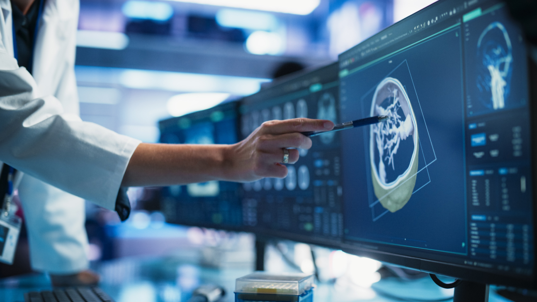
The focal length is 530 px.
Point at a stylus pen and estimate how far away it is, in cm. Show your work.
Pixel: (350, 125)
Edge pixels: (303, 134), (389, 116)
Apparent span = sqrt((389 - 303)**2 + (134 - 116)**2) = 88 px
True span ~ 12.7 cm
Depth = focal length * true span / apparent span = 530 * 12.7 / 88 = 76.5 cm
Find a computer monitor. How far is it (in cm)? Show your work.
Pixel: (311, 171)
Edge pixels: (297, 240), (302, 72)
Apparent span = sqrt((302 - 297)**2 + (240 - 72)**2) = 168 px
True span ~ 34.2 cm
Depth = focal length * true span / apparent span = 530 * 34.2 / 168 = 107.9 cm
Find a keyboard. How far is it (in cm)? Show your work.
Pixel: (69, 295)
Edge pixels: (24, 296), (109, 296)
Apparent span = 109 - 24 = 85 px
True span ~ 15.8 cm
Depth = focal length * true span / apparent span = 530 * 15.8 / 85 = 98.5 cm
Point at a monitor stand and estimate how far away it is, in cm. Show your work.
Pixel: (260, 252)
Edge pixels: (260, 236), (260, 269)
Apparent span = 269 - 236 = 33 px
True span ~ 7.9 cm
Depth = focal length * true span / apparent span = 530 * 7.9 / 33 = 126.9 cm
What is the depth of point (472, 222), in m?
0.662
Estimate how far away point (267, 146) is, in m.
0.808
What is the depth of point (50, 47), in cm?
115.6
